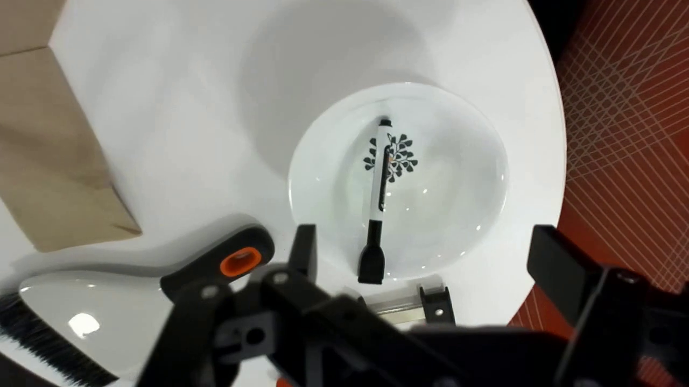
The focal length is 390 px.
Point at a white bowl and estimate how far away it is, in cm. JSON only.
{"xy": [445, 190], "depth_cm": 32.0}
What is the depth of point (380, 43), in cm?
27.8
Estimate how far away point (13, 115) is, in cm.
29.6
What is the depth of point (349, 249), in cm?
29.0
